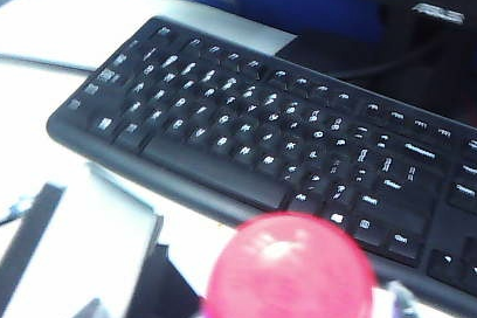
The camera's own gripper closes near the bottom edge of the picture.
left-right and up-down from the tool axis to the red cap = 0.3 inches right / 0.3 inches up
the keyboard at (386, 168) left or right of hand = right
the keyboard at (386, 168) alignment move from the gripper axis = 2.7 inches right / 6.6 inches down
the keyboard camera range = 15.4 inches
